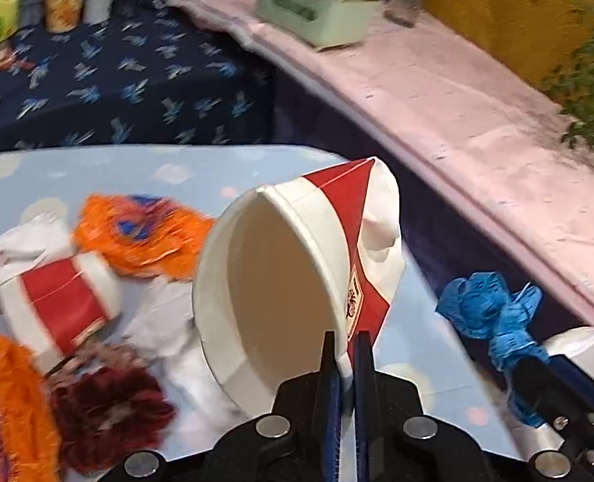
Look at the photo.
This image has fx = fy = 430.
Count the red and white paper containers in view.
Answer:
Two
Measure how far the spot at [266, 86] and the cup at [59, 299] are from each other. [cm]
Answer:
65.7 centimetres
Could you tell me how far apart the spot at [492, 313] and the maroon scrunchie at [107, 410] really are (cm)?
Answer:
23.0 centimetres
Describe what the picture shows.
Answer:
A black gripper holds a crumpled red and white paper cup above a light blue table with polka dots, where another such cup, orange wrappers, white tissues and a maroon scrunchie lie, with a pink-covered surface behind.
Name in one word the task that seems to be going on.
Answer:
Cleaning
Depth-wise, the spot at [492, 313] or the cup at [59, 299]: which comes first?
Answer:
the spot at [492, 313]
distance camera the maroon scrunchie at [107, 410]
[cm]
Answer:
23.7 centimetres
